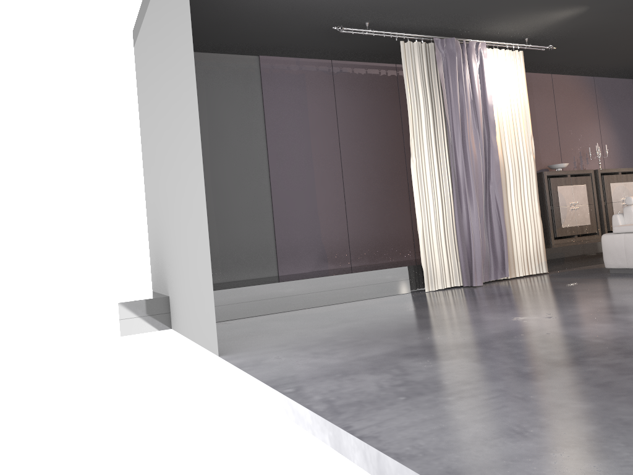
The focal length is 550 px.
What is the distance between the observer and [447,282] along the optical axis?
6.19m

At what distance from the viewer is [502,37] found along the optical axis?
6.88m

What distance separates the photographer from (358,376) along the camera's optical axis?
2720mm

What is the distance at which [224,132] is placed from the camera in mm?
6461

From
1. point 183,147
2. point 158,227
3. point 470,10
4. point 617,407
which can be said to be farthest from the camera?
point 470,10

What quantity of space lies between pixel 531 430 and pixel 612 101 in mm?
9170

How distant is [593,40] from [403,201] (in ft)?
10.9

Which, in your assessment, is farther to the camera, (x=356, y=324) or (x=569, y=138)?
(x=569, y=138)

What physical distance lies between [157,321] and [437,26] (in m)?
4.43

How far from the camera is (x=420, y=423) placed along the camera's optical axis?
197 cm

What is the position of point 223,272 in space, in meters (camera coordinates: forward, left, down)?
(6.31, 1.07, 0.71)

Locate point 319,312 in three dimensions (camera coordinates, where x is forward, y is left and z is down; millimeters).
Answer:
(5207, -26, 972)

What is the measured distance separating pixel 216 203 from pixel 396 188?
8.14ft

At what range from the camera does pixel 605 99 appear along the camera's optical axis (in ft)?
30.7

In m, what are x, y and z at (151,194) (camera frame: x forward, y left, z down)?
(5.62, 1.70, -0.16)

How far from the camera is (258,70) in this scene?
6.72m

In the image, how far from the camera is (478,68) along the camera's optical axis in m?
6.51

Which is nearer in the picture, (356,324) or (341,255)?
(356,324)

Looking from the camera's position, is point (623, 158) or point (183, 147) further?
point (623, 158)

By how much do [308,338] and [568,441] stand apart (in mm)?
2352

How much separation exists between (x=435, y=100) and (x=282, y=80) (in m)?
1.90

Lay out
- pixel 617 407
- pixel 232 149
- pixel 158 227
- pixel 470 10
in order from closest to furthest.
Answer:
1. pixel 617 407
2. pixel 158 227
3. pixel 470 10
4. pixel 232 149

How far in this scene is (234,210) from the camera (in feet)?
21.1
